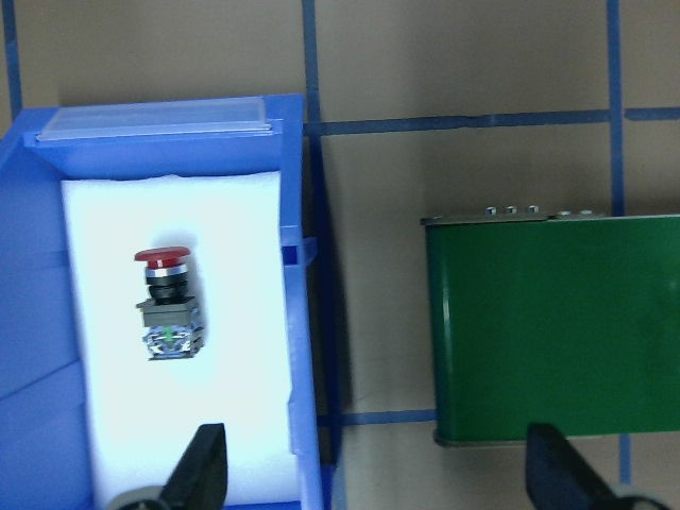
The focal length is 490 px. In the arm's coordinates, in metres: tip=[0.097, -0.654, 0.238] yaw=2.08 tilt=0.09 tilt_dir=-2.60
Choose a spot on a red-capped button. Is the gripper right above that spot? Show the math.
Red-capped button: at (156, 257)
Spot straight below the gripper: (361, 319)
Offset right in the picture ≈ -0.141 m
Offset up in the picture ≈ 0.056 m
Picture right, in the arm's axes = (cos(yaw), sin(yaw)) = (cos(2.08), sin(2.08)) = (-0.487, 0.873)
Picture up, in the arm's axes = (-sin(yaw), cos(yaw)) = (-0.873, -0.487)
Move = offset right × picture right + offset up × picture up = -0.141 × (-0.487, 0.873) + 0.056 × (-0.873, -0.487) = (0.020, -0.150) m
Goal = tip + move = (0.097, -0.654) + (0.020, -0.150) = (0.117, -0.804) m
Length of the move = √(0.020² + (-0.150)²) = 0.151 m
Lined up (within 0.02 m)? 0.151 ≥ 0.02, so no
